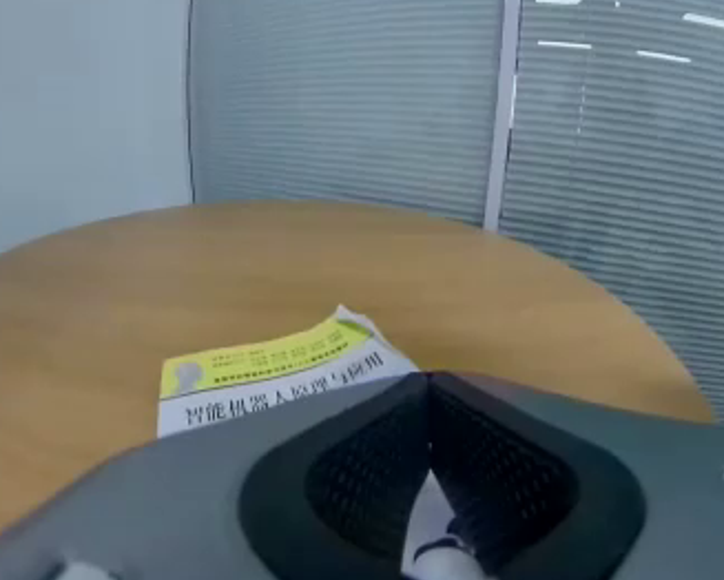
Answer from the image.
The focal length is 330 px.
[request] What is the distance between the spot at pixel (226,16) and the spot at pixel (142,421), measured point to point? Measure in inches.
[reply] 46.6 inches
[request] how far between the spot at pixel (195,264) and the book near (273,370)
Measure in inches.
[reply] 10.6 inches
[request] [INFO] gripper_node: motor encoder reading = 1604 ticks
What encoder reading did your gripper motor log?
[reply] 1604 ticks
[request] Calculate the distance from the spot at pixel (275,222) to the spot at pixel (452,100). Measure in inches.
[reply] 18.7 inches
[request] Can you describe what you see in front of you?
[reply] A book with a yellow and white cover and Chinese text lies on a rounded wooden table, partly hidden by my dark gripper. Behind the table are a pale wall and glass panels with horizontal blinds.
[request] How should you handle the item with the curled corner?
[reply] Gently, without creasing the cover further.
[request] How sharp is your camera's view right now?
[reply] The image is somewhat soft and a little blurry, though the large printed characters can still be made out.
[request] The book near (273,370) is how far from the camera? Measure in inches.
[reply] 11.5 inches
